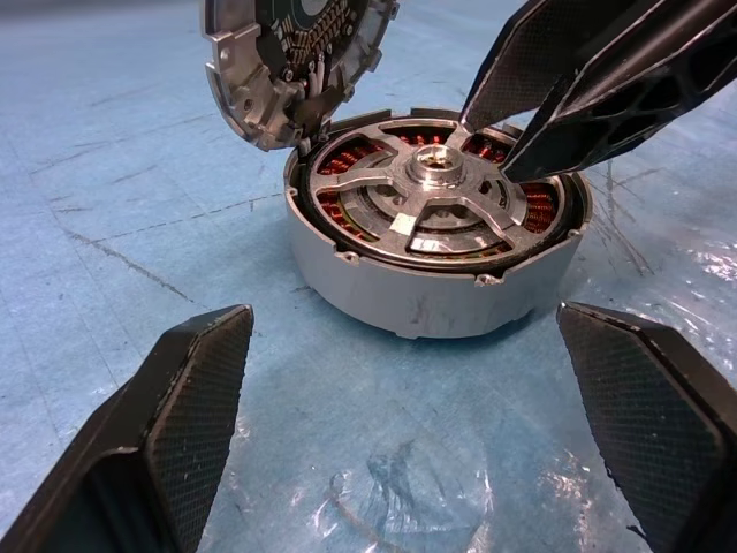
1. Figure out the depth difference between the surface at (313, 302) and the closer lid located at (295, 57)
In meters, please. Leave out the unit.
0.021
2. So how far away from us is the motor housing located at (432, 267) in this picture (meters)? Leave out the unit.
0.115
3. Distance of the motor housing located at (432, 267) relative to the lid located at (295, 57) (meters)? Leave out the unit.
0.070
